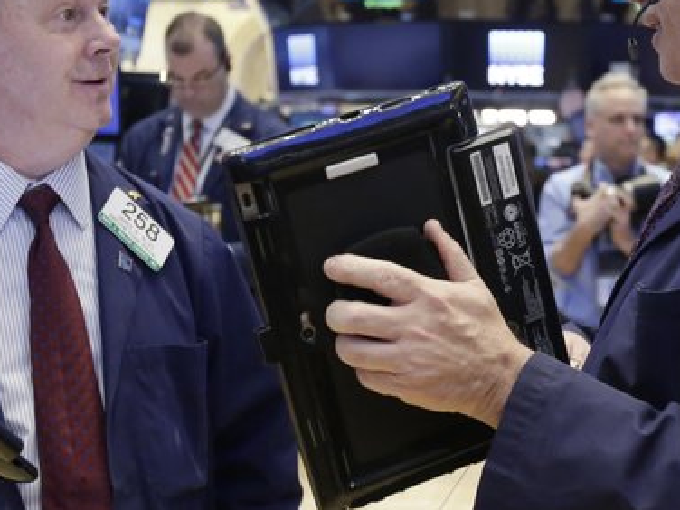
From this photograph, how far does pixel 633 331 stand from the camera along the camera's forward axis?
1457mm

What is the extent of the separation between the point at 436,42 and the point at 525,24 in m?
0.80

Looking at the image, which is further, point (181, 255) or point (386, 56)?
point (386, 56)

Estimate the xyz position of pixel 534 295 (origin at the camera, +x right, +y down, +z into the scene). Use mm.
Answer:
(210, 44, 1636)

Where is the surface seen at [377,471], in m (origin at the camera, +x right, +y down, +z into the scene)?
(0.04, 0.23, 1.64)

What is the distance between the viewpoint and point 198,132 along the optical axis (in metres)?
5.82

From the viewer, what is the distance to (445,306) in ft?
4.69

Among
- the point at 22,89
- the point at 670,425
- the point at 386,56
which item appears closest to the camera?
the point at 670,425

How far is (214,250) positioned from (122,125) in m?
6.58

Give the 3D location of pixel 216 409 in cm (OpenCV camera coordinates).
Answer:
(-18, 22, 215)

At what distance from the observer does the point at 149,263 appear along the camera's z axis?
81.3 inches

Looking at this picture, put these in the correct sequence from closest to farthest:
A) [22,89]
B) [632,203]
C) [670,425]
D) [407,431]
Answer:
[670,425] < [407,431] < [22,89] < [632,203]

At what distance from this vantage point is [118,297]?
2022 mm

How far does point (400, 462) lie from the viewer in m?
1.66

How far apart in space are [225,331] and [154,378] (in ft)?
0.62

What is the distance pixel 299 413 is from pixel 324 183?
0.24 meters

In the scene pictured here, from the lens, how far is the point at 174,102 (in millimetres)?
5952

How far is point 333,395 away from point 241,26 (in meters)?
19.6

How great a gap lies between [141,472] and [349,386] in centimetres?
49

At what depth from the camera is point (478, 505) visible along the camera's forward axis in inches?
56.1

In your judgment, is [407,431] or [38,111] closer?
[407,431]

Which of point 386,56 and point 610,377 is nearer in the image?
point 610,377

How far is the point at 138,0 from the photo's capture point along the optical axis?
928cm
